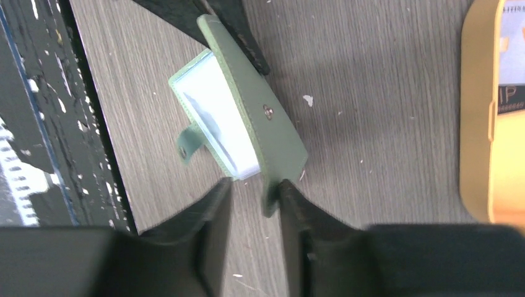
Still short of the orange oval dish at pixel [493, 98] after the jaws advance 30 mm straight ahead?
yep
